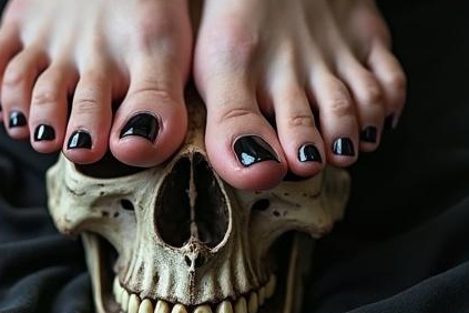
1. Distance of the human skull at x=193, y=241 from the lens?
64.9 cm
